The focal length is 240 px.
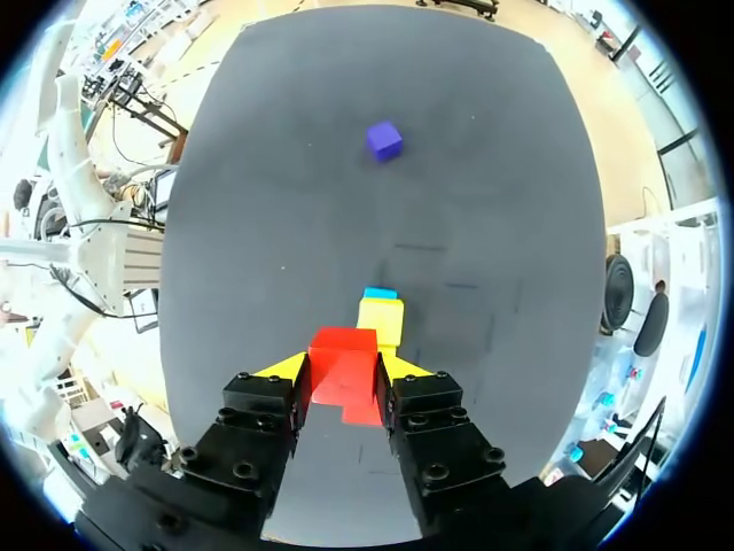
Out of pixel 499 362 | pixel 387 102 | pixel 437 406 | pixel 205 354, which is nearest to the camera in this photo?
pixel 437 406

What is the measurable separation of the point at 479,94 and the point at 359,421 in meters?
0.39

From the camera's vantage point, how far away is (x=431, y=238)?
245mm

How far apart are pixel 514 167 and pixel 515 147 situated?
32 millimetres

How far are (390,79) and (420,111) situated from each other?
2.74 inches

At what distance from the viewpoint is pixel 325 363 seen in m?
0.10

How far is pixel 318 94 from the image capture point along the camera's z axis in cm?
26.6

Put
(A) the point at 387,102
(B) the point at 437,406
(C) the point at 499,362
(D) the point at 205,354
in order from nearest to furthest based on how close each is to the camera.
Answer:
(B) the point at 437,406, (C) the point at 499,362, (A) the point at 387,102, (D) the point at 205,354

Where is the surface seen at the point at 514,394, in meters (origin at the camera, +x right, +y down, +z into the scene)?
(0.206, 0.161, 0.223)

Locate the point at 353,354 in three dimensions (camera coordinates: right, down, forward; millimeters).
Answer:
(1, 36, 97)

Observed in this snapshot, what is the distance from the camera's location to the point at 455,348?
23.8cm

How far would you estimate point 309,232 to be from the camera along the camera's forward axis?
10.33 inches

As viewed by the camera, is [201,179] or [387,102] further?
[201,179]

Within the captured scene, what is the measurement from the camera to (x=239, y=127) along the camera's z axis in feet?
0.92

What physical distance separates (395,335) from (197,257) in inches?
10.84

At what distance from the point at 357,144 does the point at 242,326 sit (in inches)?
10.18

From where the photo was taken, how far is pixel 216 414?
27.6 centimetres

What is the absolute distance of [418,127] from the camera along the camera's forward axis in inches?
9.79

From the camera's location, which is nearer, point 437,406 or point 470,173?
point 437,406

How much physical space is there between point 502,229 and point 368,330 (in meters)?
0.21

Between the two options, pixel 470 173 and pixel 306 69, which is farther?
pixel 306 69

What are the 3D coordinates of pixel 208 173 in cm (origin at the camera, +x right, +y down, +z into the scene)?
(-20.5, -13.4, 28.5)

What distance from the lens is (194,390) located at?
0.28 m
